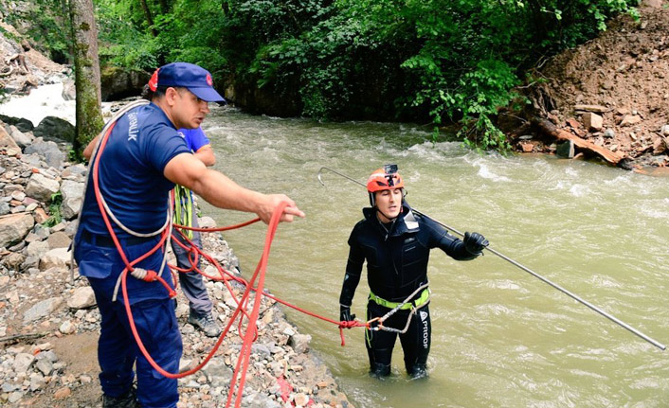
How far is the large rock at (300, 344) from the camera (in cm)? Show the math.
Opposite edges: (288, 342), (310, 342)
True size ≈ 19.3 cm
Size in the image = 310 - 288 = 22 px
Focal length ≈ 470 px
Distance = focal length * true size / size in the image = 470 * 19.3 / 22 = 412.3 cm
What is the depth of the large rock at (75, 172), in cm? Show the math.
Opposite edges: (61, 173), (86, 173)
True size ≈ 36.5 cm
Size in the image = 86 - 61 = 25 px
Distance = focal length * true size / size in the image = 470 * 36.5 / 25 = 686.2 cm
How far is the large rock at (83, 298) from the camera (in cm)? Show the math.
Opposite edges: (66, 301), (95, 301)
True size ≈ 25.2 cm
Size in the image = 95 - 66 = 29 px
Distance = focal length * true size / size in the image = 470 * 25.2 / 29 = 408.4 cm
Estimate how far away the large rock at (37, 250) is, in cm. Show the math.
Opposite edges: (25, 249), (50, 249)
True size ≈ 25.6 cm
Size in the image = 50 - 25 = 25 px
Distance = focal length * true size / size in the image = 470 * 25.6 / 25 = 481.3 cm
